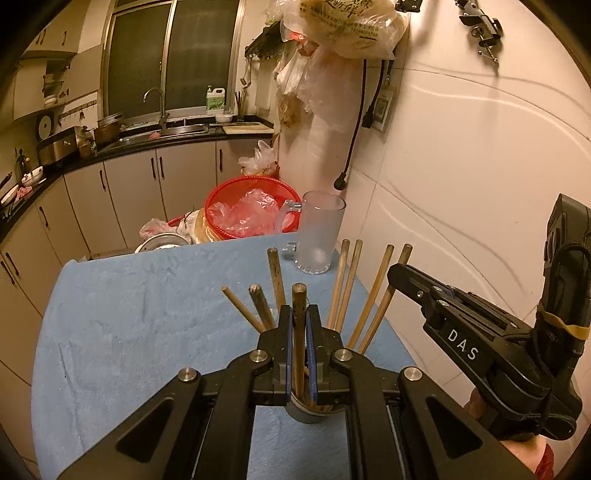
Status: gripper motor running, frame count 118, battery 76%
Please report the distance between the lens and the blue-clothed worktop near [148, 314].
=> 32.3 cm
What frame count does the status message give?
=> The status message gives a frame count of 118.
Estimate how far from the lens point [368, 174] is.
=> 54.0 cm
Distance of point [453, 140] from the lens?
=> 29.0 cm
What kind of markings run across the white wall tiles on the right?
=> The tiles have thin, wavy grey vein-like lines, a bit like marble.
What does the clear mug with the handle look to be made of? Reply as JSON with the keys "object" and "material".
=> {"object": "mug", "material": "clear glass or plastic"}
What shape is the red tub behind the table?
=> It is round, with a wide open top.
